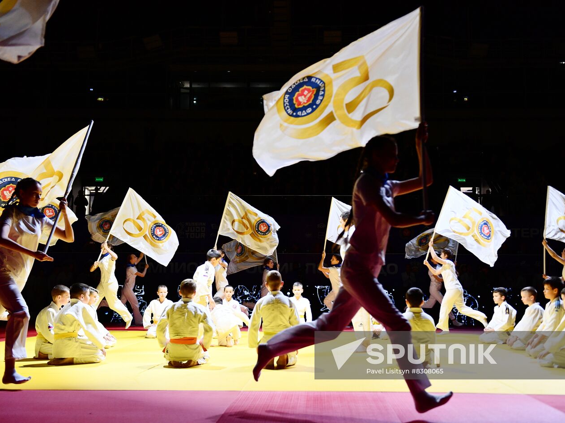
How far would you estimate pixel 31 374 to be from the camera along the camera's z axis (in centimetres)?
598

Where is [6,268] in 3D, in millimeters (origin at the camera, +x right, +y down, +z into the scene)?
(-2551, 524, 4923)

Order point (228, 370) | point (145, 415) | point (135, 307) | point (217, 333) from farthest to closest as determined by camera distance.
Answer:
1. point (135, 307)
2. point (217, 333)
3. point (228, 370)
4. point (145, 415)

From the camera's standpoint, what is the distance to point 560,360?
255 inches

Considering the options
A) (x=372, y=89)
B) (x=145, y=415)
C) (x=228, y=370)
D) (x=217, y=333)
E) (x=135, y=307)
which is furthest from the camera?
(x=135, y=307)

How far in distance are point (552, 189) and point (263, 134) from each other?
25.3 ft

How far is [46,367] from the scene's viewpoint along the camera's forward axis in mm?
6531

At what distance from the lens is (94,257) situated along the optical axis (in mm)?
14550

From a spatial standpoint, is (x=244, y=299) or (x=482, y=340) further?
(x=244, y=299)

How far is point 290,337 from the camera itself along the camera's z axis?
3.84 m

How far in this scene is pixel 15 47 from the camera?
13.2 feet

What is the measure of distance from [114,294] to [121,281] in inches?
124

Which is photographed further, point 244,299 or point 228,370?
point 244,299

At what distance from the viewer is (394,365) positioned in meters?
6.49

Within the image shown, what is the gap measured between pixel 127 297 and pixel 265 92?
10.5 m

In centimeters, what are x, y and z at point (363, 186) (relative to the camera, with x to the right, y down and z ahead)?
(58, -18, 374)

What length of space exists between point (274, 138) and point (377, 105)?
1057mm

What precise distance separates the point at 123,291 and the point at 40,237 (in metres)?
8.43

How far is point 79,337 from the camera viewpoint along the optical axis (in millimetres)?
6964

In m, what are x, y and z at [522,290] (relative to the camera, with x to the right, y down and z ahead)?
(4.03, 1.33, 8.79)

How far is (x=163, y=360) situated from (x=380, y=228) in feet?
15.6

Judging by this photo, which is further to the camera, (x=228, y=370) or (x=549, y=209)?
(x=549, y=209)

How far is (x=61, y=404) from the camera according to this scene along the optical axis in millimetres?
4213
